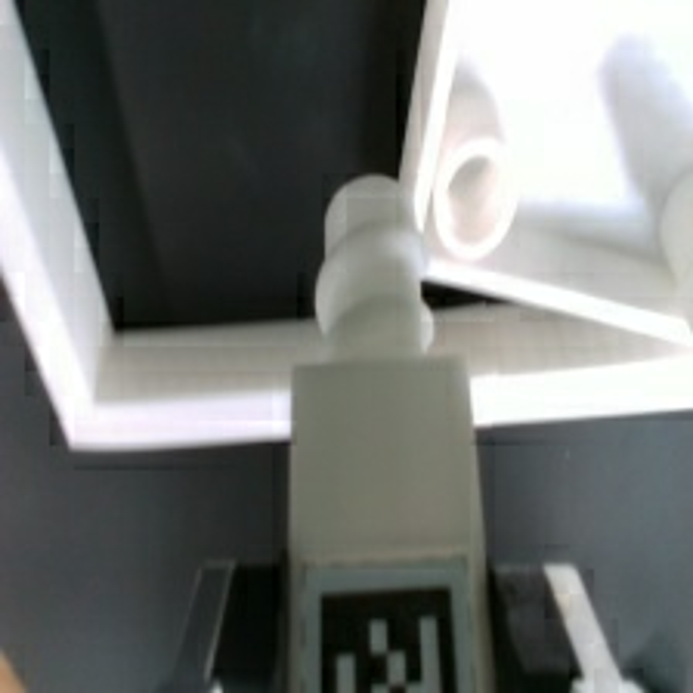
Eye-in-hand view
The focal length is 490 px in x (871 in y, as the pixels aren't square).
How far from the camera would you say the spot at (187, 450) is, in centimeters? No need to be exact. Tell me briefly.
The spot at (187, 450) is at a depth of 31 cm.

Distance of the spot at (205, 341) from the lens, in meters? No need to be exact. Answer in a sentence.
From the viewpoint of this photo, the spot at (205, 341) is 0.26 m away.

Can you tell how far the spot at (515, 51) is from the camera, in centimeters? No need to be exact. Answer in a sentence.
The range from the camera to the spot at (515, 51) is 20 cm.

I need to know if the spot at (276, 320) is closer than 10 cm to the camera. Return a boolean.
False

